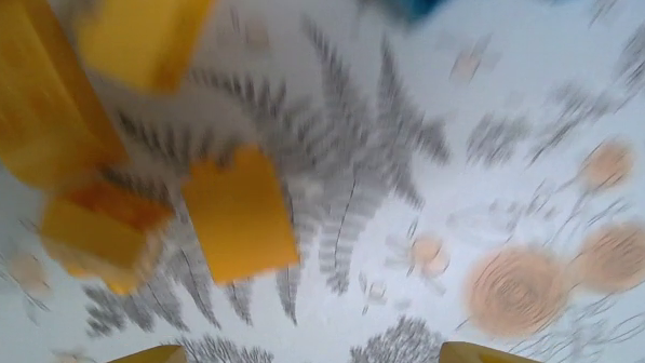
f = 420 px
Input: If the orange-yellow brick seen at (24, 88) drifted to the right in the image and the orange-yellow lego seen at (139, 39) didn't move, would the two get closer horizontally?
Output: Yes
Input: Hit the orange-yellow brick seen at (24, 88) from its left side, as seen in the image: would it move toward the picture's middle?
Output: Yes
